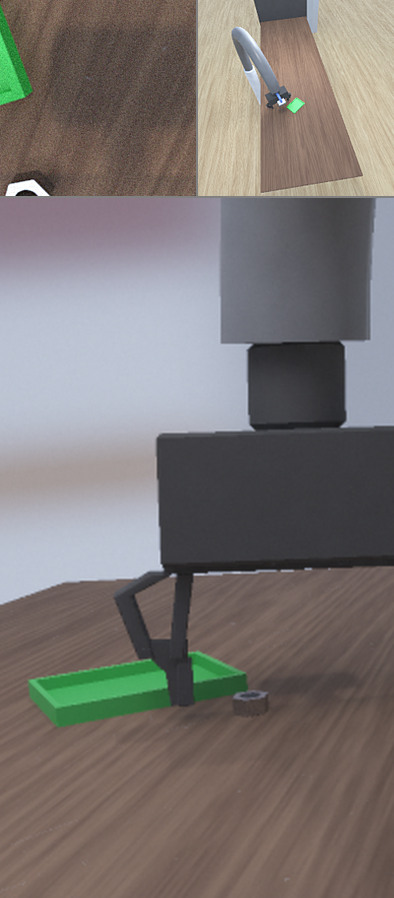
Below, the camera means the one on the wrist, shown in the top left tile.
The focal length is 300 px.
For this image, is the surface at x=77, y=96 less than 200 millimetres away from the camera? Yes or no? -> Yes.
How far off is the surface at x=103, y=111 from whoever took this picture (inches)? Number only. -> 4.5
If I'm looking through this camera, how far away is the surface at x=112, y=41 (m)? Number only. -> 0.107
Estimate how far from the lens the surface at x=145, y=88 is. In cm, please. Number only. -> 11.1
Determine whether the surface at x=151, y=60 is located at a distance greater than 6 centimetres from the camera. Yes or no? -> Yes.
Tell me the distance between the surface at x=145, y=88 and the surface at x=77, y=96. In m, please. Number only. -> 0.025
